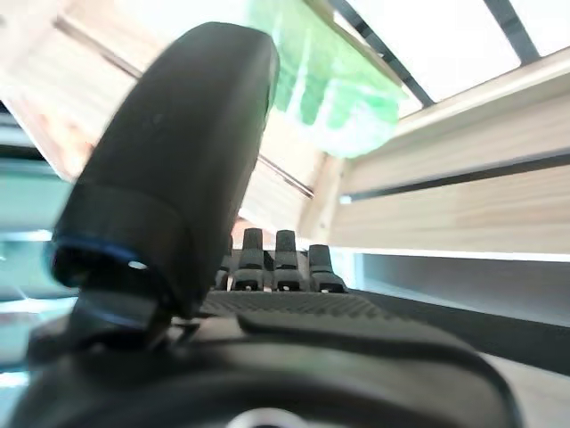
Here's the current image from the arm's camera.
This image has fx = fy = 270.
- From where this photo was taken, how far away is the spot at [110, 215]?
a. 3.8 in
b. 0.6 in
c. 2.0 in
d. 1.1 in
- c.
